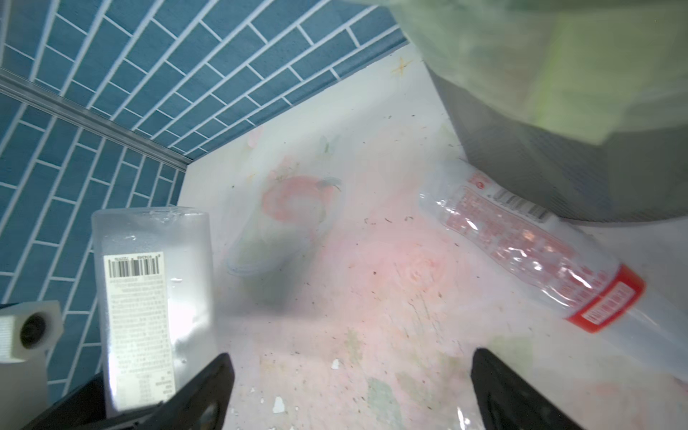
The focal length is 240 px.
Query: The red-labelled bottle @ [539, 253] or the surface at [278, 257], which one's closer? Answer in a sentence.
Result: Of the surface at [278, 257] and the red-labelled bottle @ [539, 253], nearest the camera position is the red-labelled bottle @ [539, 253].
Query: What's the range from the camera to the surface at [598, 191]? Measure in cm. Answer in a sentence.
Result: The surface at [598, 191] has a depth from the camera of 14.4 cm.
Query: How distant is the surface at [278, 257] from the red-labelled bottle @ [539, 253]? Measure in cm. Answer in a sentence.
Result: The red-labelled bottle @ [539, 253] and the surface at [278, 257] sit about 32.2 cm from each other.
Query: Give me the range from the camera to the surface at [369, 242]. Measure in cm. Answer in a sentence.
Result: The surface at [369, 242] sits 29.5 cm from the camera.
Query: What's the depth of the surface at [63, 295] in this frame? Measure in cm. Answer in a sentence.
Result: The distance between the lens and the surface at [63, 295] is 50.8 cm.
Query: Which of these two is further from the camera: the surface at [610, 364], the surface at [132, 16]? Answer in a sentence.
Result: Checking the surface at [610, 364] against the surface at [132, 16], the farther from the camera turns out to be the surface at [132, 16].
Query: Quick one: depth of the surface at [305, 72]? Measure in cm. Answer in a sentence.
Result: The camera sees the surface at [305, 72] at a depth of 44.6 cm.
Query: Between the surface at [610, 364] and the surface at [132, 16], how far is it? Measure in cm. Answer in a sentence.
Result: A straight line from the surface at [132, 16] to the surface at [610, 364] would be 67.0 cm long.
